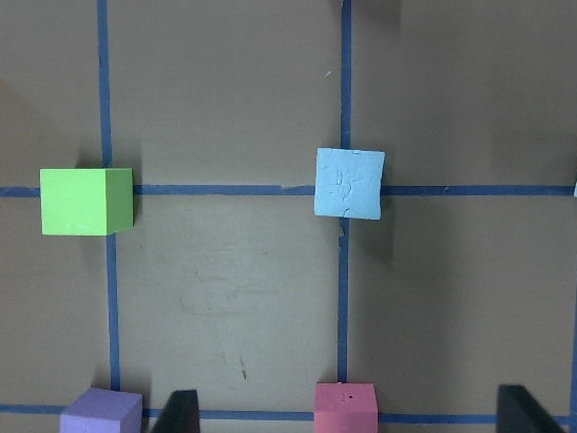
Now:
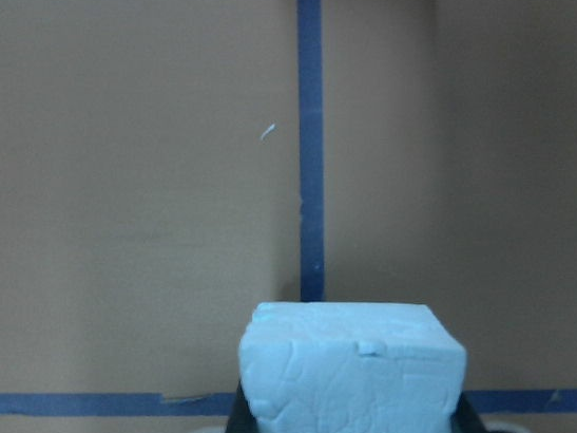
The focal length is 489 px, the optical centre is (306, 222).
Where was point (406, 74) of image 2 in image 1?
[388, 48]
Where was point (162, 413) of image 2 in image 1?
[279, 194]
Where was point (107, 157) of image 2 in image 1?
[258, 82]
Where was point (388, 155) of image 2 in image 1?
[379, 83]
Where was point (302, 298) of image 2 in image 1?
[340, 145]
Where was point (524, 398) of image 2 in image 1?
[433, 190]
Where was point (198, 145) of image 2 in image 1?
[298, 77]
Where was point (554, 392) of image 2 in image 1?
[446, 187]
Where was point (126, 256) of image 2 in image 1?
[265, 125]
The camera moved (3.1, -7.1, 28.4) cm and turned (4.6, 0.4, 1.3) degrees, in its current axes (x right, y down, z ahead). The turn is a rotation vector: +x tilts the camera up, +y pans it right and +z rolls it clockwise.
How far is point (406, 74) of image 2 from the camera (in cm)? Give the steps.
Match in image 1: (388, 48)
Lens distortion: small
With the camera's turn undone = (388, 48) rotated by (-4.6, -0.4, -1.3) degrees = (379, 90)
Disparity in x = 379 - 406 = -27 px
Pixels from centre = 379 - 306 = 73 px
Depth = (focal length * move right - pixels from centre * move ahead) / disparity = (489 * 3.1 - 73 * 28.4) / (-27) = (1515.9 - 2073.2) / (-27) = -557.3 / (-27) = 20.6 cm
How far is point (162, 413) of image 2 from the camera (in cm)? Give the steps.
Match in image 1: (279, 194)
Lens distortion: small
With the camera's turn undone = (279, 194) rotated by (-4.6, -0.4, -1.3) degrees = (275, 234)
Disparity in y = 234 - 413 = -179 px
Pixels from centre = 234 - 222 = 12 px
Depth = (focal length * move down - pixels from centre * move ahead) / disparity = (489 * (-7.1) - 12 * 28.4) / (-179) = (-3471.9 - 340.8) / (-179) = -3812.7 / (-179) = 21.3 cm
